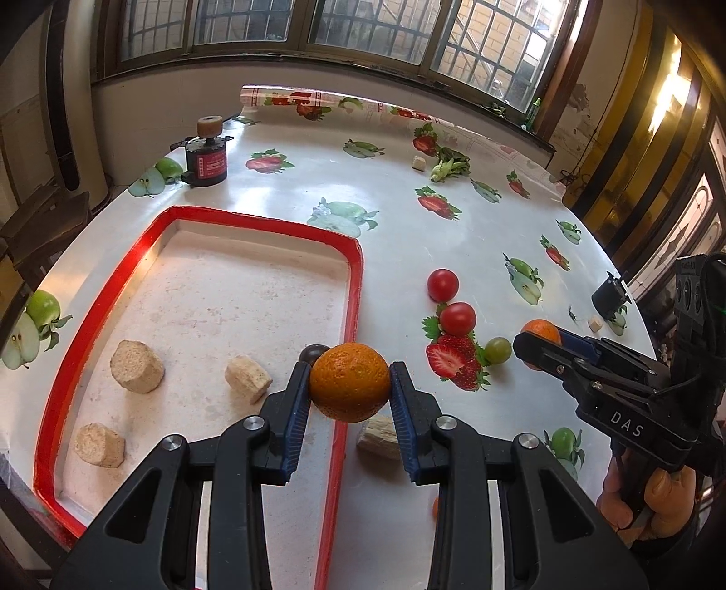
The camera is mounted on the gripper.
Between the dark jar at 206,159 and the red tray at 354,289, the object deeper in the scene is the dark jar.
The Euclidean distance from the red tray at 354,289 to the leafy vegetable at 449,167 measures 38.0cm.
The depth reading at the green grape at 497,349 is 22.6cm.
